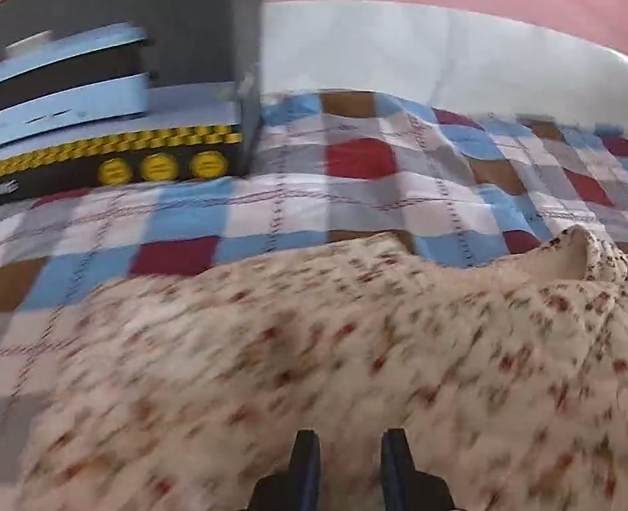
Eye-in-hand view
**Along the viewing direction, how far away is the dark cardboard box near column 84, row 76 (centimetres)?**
32.4

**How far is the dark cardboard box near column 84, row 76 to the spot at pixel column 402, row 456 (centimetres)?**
40.6

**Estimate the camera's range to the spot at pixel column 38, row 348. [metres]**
0.237

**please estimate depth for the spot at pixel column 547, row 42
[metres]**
0.492

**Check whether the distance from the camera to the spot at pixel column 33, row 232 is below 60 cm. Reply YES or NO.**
YES

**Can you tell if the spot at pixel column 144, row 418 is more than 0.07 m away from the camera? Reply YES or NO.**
YES

